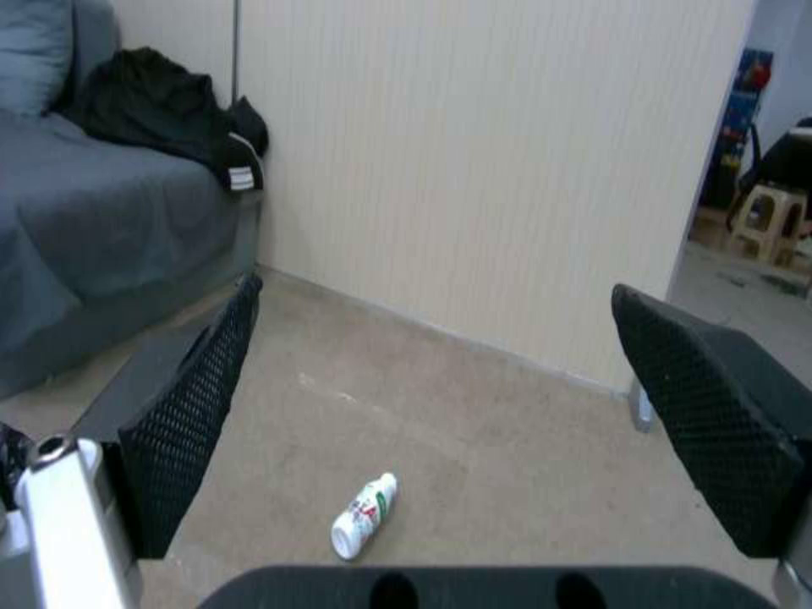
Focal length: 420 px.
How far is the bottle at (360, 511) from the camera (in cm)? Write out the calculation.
True span ≈ 5.6 cm
Opposite edges: (350, 503), (380, 526)
Apparent span = √((380 − 350)² + (526 − 503)²) = 38 px
Distance = focal length × true span ÷ apparent span = 420 × 5.6 ÷ 38 = 61.9 cm
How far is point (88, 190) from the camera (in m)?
0.76
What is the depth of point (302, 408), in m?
0.88
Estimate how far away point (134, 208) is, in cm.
85.2
